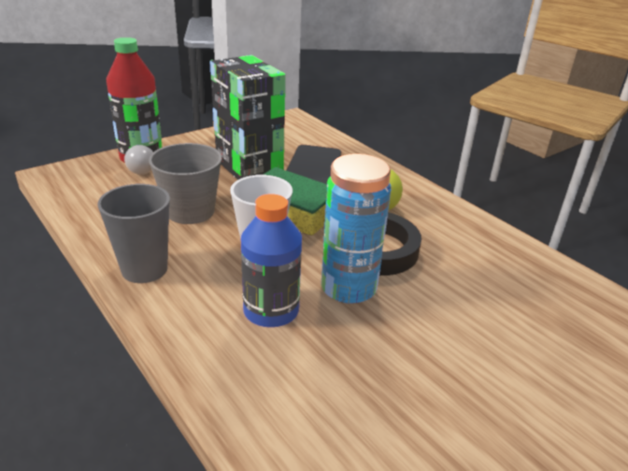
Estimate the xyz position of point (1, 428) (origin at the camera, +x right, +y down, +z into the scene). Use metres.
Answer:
(-0.696, 0.430, 1.265)

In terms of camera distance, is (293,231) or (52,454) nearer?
(293,231)

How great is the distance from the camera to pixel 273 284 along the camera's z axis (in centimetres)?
54.2

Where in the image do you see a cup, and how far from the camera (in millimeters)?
(188, 187), 684 millimeters

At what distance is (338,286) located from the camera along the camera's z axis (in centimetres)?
59.3

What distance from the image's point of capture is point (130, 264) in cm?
60.5

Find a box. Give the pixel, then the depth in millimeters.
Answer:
(249, 115), 758 millimeters

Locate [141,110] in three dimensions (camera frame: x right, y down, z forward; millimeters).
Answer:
(-248, -180, 812)

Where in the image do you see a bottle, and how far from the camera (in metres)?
(271, 264), 0.529 metres

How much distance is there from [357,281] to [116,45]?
48.3 cm

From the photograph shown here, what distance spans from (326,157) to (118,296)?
0.412 meters

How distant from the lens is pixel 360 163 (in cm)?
55.2

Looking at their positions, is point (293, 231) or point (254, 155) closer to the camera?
point (293, 231)

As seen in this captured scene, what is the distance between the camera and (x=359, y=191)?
0.528 meters

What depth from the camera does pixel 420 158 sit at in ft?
8.258

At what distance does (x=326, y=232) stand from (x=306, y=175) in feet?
0.900

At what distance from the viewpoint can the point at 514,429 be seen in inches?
18.94

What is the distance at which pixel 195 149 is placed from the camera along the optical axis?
2.439 ft

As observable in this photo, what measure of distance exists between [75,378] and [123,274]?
908 millimetres

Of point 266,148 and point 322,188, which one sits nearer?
point 322,188
